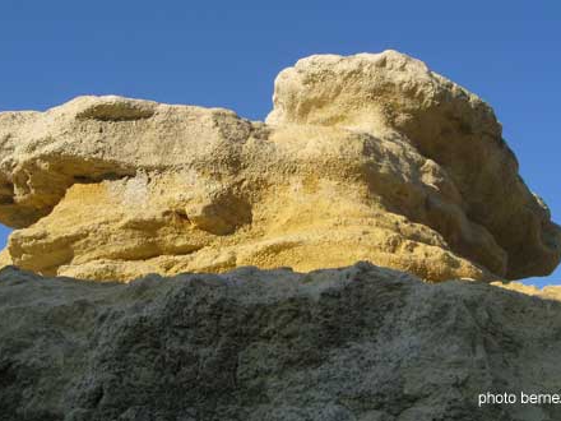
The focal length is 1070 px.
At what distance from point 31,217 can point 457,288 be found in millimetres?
4460

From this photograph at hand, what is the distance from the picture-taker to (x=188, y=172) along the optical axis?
6582mm

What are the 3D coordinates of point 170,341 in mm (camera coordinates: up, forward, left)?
(-406, 3337, 343)

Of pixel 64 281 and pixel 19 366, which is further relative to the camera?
pixel 64 281

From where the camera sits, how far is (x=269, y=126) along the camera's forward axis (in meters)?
7.11

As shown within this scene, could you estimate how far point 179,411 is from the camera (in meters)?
3.24

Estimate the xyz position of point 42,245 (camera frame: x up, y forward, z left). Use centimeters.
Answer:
(-22, 663, 147)

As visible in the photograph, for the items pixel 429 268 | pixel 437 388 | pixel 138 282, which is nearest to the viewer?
pixel 437 388

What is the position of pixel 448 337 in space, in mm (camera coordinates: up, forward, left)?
(-388, 3291, -513)

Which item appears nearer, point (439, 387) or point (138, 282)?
point (439, 387)

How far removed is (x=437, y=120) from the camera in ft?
25.7

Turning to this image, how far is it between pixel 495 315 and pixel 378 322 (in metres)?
0.46

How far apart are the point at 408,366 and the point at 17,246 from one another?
403 centimetres

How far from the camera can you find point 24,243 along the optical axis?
21.9ft

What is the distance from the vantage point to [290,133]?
6950mm

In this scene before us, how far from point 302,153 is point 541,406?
11.9 ft

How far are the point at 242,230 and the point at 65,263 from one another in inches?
44.7

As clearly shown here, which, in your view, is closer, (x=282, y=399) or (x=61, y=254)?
(x=282, y=399)

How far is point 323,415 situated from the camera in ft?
10.3

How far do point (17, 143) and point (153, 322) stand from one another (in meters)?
3.85

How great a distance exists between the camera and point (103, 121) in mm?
6816

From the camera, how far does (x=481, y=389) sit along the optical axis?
315cm

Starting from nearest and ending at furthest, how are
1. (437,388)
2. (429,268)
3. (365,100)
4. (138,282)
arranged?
(437,388)
(138,282)
(429,268)
(365,100)
